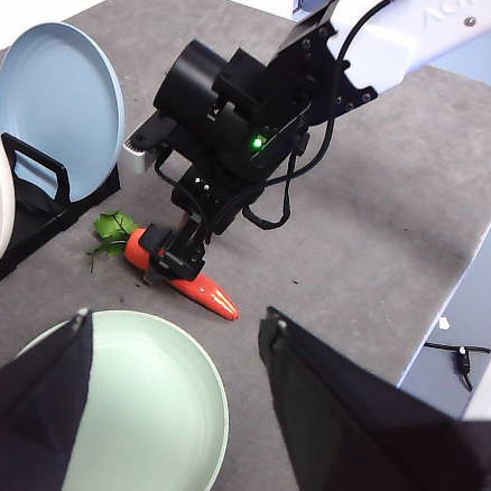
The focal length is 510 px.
**Question:** In which direction and by how much should the end effector translate sideways to align with the green plate at (154, 423)?
**Answer:** left 2.0 cm

**Question:** Compute the distance along the gripper's forward axis from the finger tips to the green plate at (154, 423).
**Answer:** approx. 22.5 cm

